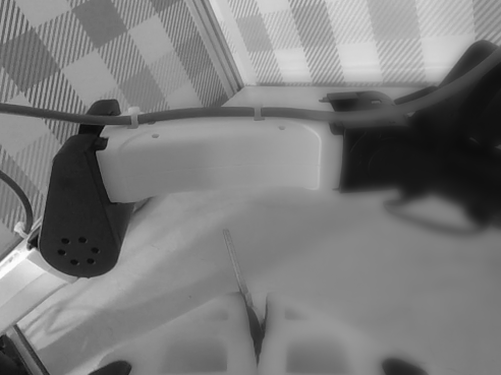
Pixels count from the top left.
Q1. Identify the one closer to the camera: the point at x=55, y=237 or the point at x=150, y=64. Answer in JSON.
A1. {"answer": "point at x=55, y=237"}

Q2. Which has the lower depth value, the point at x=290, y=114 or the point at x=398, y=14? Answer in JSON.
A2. {"answer": "point at x=290, y=114"}

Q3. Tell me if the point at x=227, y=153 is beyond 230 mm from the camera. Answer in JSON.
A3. {"answer": true}

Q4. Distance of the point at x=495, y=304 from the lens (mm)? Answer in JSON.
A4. {"answer_mm": 374}

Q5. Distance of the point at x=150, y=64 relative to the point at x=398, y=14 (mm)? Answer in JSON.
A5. {"answer_mm": 544}

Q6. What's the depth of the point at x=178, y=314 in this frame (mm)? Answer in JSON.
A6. {"answer_mm": 510}

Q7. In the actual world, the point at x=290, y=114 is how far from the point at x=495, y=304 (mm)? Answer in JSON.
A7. {"answer_mm": 265}

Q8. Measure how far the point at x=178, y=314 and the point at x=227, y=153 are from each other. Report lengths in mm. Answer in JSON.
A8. {"answer_mm": 298}

